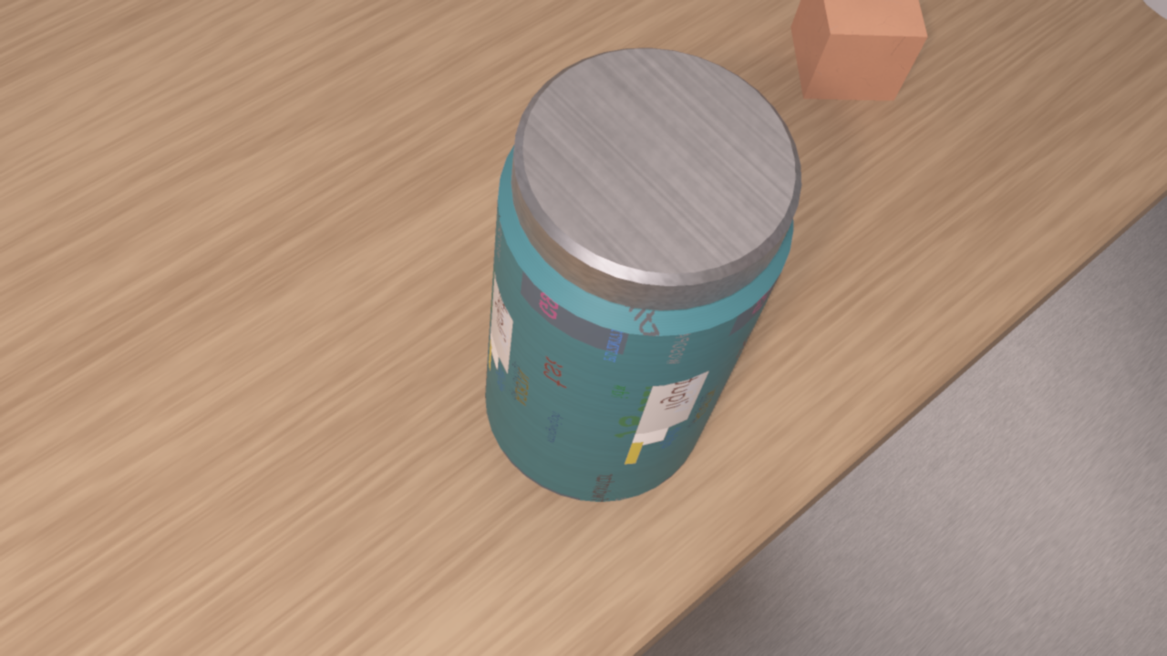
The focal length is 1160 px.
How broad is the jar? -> 6.7 centimetres
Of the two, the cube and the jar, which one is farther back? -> the cube
